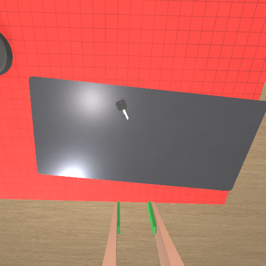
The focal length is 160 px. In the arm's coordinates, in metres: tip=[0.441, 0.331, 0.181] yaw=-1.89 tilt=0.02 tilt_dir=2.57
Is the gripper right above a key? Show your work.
Key: pixel (122, 107)
Where the gripper would land: (124, 115)
Gap right in the image: about -0.006 m
Gap up in the image: about 0.019 m
Image right, in the arm's axes = (cos(yaw), sin(yaw)) = (cos(-1.89), sin(-1.89)) = (-0.314, -0.949)
Image up, in the arm's axes = (-sin(yaw), cos(yaw)) = (0.949, -0.314)
Move = gap right * image right + gap up * image up = -0.006 * (-0.314, -0.949) + 0.019 * (0.949, -0.314) = (0.020, 0.000) m
Target = tip + move = (0.441, 0.331) + (0.020, 0.000) = (0.461, 0.331) m
Length of the move = sqrt(0.020^2 + 0.000^2) = 0.02000 m
Lined up (within 0.02 m)? 0.02000 >= 0.02, so no
